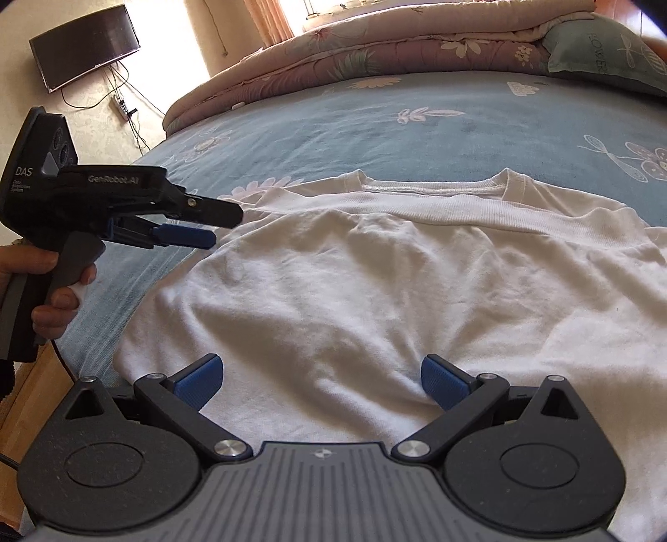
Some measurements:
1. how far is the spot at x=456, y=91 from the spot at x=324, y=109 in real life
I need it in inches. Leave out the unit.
11.2
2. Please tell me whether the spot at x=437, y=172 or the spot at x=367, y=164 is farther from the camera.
spot at x=367, y=164
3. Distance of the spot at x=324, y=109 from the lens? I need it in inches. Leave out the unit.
23.4
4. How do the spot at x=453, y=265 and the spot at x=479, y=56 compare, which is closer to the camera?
spot at x=453, y=265
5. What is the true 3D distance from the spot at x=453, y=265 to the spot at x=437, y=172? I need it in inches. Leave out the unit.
5.9
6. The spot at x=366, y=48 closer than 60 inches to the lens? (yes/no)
Yes
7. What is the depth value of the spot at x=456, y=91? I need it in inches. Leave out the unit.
19.5
